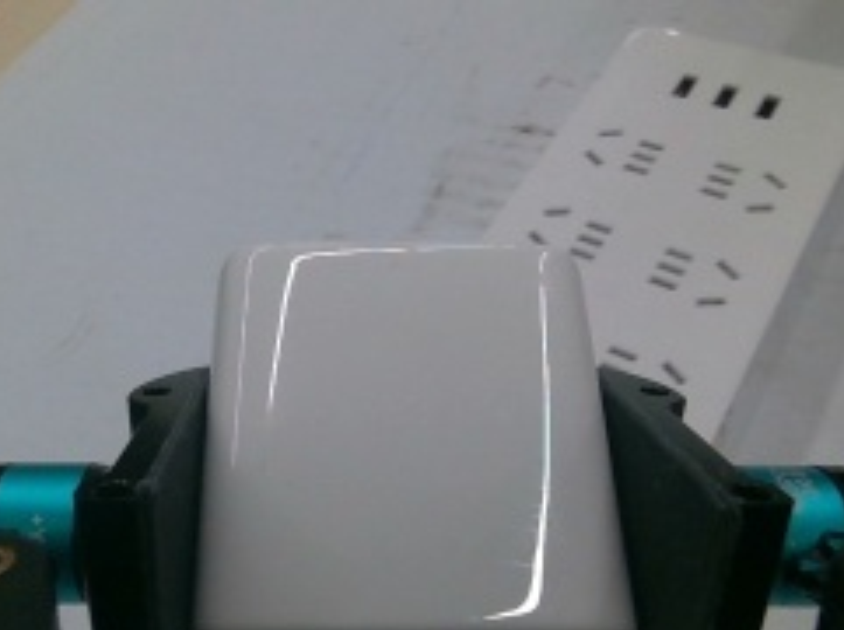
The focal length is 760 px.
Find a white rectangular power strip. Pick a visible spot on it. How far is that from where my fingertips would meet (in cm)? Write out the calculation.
Where the fingertips would meet: pixel (394, 470), depth ~ 11.4 cm
White rectangular power strip: pixel (677, 187), depth ~ 24.2 cm
Forward = object depth - fingertip depth = 24.2 - 11.4 = 12.8 cm
Right of the fingertips ~ 10.2 cm
Down from the fingertips ~ -8.2 cm
Total distance = sqrt(forward**2 + right**2 + down**2) = sqrt(12.8**2 + 10.2**2 + (-8.2)**2) = 18.3 cm
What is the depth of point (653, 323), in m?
0.215
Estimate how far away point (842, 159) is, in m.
0.239
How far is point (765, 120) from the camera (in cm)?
25.2
